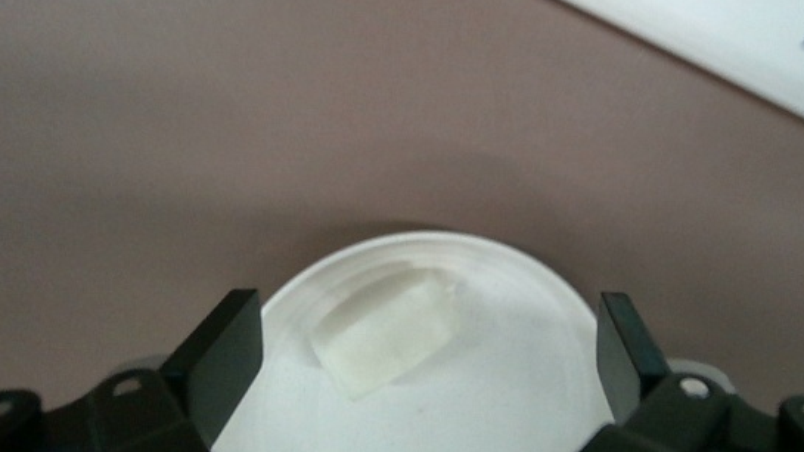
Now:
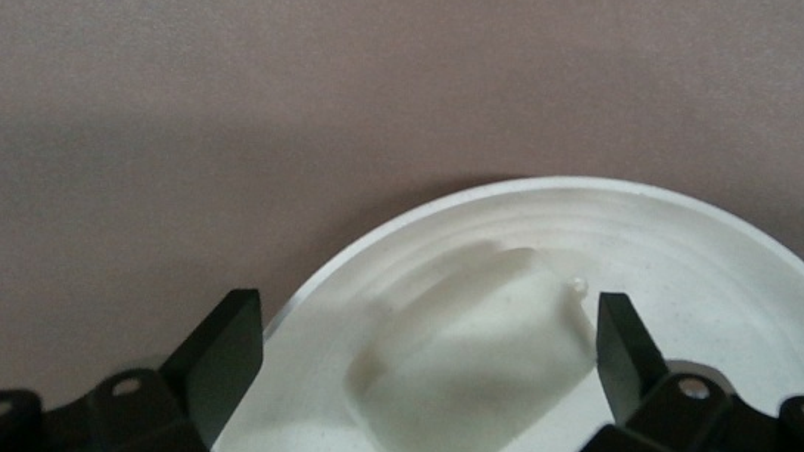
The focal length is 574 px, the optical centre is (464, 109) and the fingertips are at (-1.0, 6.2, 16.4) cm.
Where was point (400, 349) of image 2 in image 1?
[347, 320]
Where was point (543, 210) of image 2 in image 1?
[436, 246]
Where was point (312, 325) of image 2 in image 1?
[290, 303]
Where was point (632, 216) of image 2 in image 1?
[490, 257]
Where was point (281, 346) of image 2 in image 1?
[269, 316]
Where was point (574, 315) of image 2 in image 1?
[445, 307]
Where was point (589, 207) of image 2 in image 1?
[465, 249]
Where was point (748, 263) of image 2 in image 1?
[552, 289]
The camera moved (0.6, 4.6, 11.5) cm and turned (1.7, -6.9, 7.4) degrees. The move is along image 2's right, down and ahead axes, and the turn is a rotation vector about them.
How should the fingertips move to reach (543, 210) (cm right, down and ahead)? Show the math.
Match in image 1: (436, 246)
Lens distortion: small
With the camera's turn undone = (436, 246) rotated by (-1.7, 6.9, -7.4) degrees = (524, 263)
Shift in y = 263 - 210 = 53 px
Pixels from centre = 263 - 109 = 154 px
Depth = (focal length * move down - pixels from centre * move ahead) / shift = (574 * 4.6 - 154 * 11.5) / 53 = (2640.4 - 1771) / 53 = 869.4 / 53 = 16.4 cm
Right of the camera = (x - centre x) * depth / focal length = (543 - 464) * 16.4 / 574 = 2.3 cm
Down from the camera = (y - centre y) * depth / focal length = (210 - 109) * 16.4 / 574 = 2.9 cm
Offset = (right, down, depth) - fingertips = (2.3, 2.9, 16.4) - (-1.0, 6.2, 16.4) = (3.3, -3.3, 0.0) cm
Would the fingertips close on that exact spot? no
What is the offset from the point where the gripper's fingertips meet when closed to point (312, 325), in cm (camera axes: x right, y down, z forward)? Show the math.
Match in image 1: (290, 303)
Lens distortion: small
With the camera's turn undone = (290, 303) rotated by (-1.7, 6.9, -7.4) degrees = (388, 333)
Shift in x = 388 - 312 = 76 px
Pixels from centre = 388 - 464 = -76 px
Depth = (focal length * move right - pixels from centre * move ahead) / shift = (574 * 0.6 - (-76) * 11.5) / 76 = (344.4 - (-874)) / 76 = 1218.4 / 76 = 16.0 cm
Right of the camera = (x - centre x) * depth / focal length = (312 - 464) * 16.0 / 574 = -4.2 cm
Down from the camera = (y - centre y) * depth / focal length = (325 - 109) * 16.0 / 574 = 6.0 cm
Offset = (right, down, depth) - fingertips = (-4.2, 6.0, 16.0) - (-1.0, 6.2, 16.4) = (-3.2, -0.2, -0.4) cm
Would the fingertips close on that exact spot? maybe
